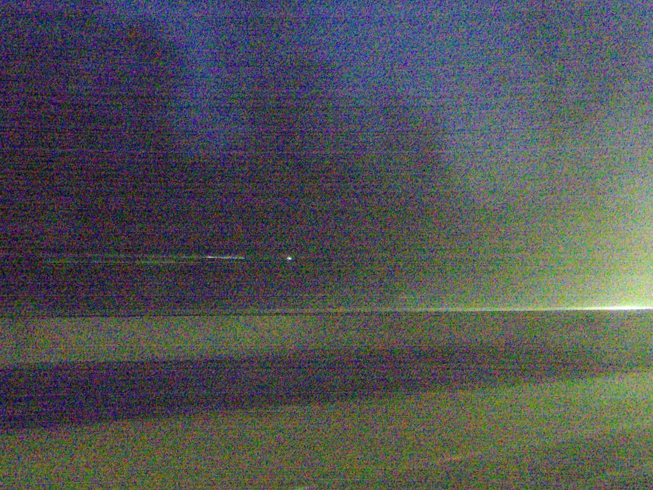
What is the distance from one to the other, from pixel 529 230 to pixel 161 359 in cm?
5629

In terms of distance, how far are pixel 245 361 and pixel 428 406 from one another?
1.92 meters

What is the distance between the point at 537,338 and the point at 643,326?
1.69m

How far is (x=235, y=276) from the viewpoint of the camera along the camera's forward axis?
34.3 m

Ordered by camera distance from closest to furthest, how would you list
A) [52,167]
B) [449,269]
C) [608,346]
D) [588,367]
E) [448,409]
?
1. [448,409]
2. [588,367]
3. [608,346]
4. [52,167]
5. [449,269]

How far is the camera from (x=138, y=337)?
454cm

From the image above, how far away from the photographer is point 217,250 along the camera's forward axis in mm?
37810

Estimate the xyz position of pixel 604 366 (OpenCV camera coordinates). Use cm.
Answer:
(289, 122, 598)

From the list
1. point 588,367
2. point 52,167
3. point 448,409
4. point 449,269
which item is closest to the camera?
point 448,409

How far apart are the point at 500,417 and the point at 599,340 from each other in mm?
2963

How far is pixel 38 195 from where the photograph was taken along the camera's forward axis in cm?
2838

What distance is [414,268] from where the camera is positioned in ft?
150

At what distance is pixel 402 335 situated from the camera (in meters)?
6.08

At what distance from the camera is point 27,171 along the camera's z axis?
95.6 feet

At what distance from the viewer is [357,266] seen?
1565 inches

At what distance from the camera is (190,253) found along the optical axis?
4212 cm

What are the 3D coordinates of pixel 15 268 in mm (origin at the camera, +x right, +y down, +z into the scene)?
(-16244, 1137, 28346)

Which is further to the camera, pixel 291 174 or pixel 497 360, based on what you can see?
pixel 291 174

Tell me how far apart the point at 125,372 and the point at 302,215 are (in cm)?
3784

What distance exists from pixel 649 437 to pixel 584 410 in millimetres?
809

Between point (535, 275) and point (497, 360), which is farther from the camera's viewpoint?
point (535, 275)

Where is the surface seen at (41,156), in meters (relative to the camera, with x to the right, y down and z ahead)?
(-15.52, -4.62, 30.08)
